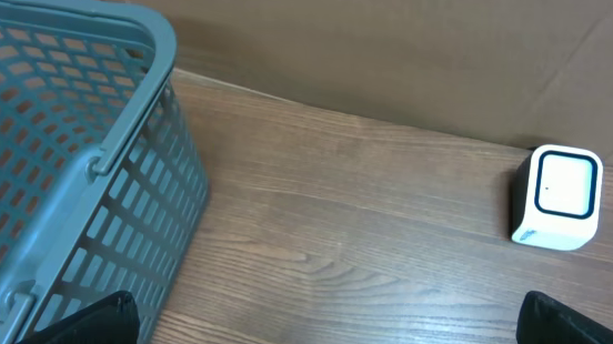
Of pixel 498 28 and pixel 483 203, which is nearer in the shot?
pixel 498 28

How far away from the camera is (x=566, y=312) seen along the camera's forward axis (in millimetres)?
73

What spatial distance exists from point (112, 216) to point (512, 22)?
46.4cm

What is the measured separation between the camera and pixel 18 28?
1.333ft

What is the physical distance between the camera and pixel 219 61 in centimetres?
65.2

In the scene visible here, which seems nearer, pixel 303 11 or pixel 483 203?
pixel 303 11

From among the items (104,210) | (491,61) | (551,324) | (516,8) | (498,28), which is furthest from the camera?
(491,61)

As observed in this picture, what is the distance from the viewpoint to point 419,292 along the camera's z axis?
479 millimetres

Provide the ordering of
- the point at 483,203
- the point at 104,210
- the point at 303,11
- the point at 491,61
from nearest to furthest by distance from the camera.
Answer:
the point at 104,210
the point at 491,61
the point at 303,11
the point at 483,203

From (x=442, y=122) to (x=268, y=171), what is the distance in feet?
0.973

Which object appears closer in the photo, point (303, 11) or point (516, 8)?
point (516, 8)

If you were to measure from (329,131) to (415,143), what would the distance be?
14.6cm

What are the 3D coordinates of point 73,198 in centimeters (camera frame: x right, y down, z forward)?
(-34.9, 4.0, 55.2)

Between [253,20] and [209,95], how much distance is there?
0.184 metres

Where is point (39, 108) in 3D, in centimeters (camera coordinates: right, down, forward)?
(-35.8, -8.5, 49.9)

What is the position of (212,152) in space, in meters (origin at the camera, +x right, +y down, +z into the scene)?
(-0.156, -0.032, 0.611)

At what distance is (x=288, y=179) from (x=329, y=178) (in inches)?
2.58

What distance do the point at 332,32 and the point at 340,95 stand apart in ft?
0.418

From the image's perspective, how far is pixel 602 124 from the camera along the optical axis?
0.483m

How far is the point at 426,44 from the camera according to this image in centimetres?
47.3

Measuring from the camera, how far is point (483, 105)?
52.7 cm

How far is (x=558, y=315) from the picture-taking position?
0.072 m

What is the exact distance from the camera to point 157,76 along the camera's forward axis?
31.0 centimetres
